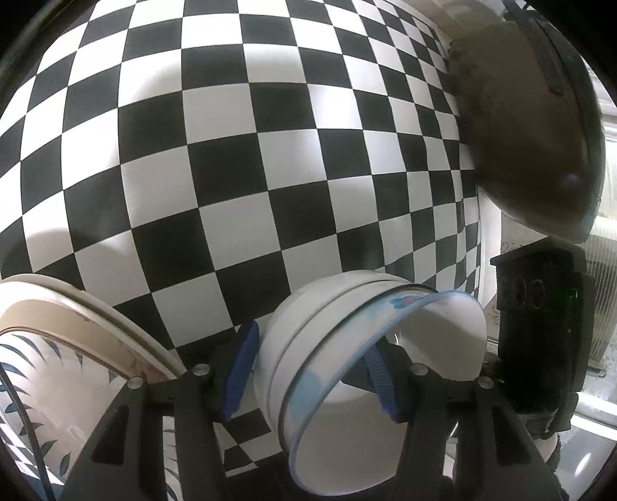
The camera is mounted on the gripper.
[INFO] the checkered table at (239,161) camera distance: 13.1 cm
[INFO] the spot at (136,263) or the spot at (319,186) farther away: The spot at (319,186)
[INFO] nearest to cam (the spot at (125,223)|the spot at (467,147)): The spot at (125,223)
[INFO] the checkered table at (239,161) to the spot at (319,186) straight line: 5.8 cm
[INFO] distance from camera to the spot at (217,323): 14.0 cm
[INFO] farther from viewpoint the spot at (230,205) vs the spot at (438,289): The spot at (438,289)
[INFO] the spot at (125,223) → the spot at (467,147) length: 38.9 cm
